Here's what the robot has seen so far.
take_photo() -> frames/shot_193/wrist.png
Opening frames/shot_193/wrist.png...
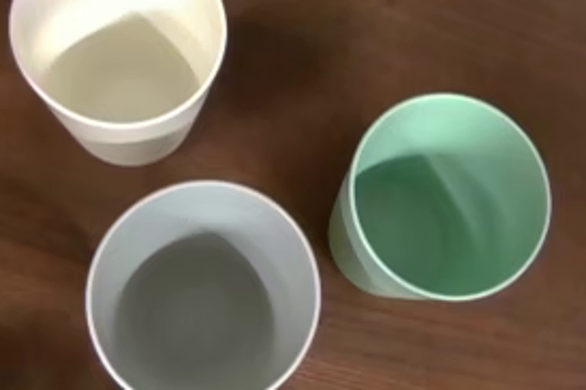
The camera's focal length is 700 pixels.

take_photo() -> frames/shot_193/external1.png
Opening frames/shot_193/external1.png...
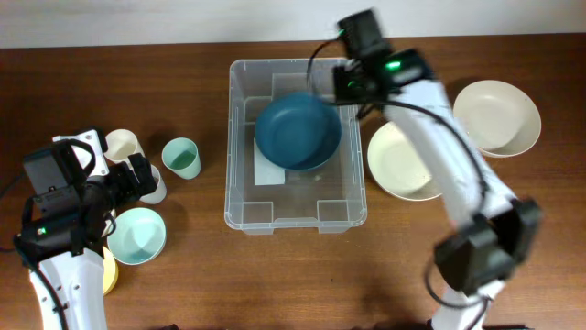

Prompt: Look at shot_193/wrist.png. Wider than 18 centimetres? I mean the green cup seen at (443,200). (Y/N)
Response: N

